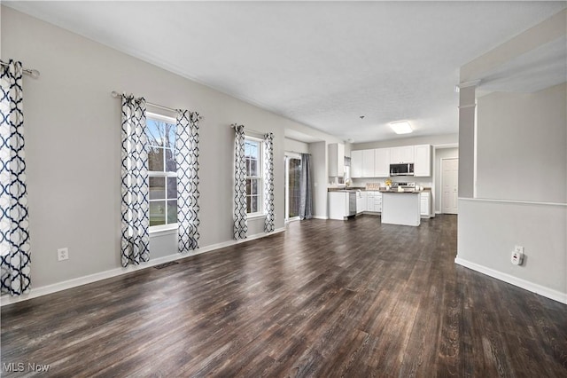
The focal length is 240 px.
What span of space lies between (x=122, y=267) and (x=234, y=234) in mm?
1853

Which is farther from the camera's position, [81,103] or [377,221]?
[377,221]

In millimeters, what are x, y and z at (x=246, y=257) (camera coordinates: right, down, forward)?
(-574, 1072, 3812)

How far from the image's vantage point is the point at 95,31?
108 inches

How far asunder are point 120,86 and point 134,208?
61.9 inches

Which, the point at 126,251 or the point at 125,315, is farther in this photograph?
the point at 126,251

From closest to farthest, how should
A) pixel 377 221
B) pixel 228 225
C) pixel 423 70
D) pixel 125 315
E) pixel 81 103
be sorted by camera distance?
pixel 125 315, pixel 81 103, pixel 423 70, pixel 228 225, pixel 377 221

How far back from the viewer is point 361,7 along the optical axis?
7.68 feet

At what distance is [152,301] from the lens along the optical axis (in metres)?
2.40

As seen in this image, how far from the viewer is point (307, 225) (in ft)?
22.3

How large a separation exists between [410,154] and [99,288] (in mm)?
8888

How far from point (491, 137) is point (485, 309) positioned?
359cm

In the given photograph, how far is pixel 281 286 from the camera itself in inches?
108

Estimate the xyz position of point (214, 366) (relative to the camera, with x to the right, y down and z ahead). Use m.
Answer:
(-0.43, 1.11, 1.54)

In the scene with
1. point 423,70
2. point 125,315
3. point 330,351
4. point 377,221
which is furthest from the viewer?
point 377,221

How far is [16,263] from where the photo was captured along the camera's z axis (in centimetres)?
231

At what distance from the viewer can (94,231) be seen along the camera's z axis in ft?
9.49

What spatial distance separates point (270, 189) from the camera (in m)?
5.42

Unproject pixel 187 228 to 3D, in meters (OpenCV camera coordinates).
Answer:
(-1.50, 0.62, 3.82)

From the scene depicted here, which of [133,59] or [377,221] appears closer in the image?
[133,59]

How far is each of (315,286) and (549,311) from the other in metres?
2.11

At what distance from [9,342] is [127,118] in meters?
2.41

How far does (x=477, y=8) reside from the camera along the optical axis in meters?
2.34
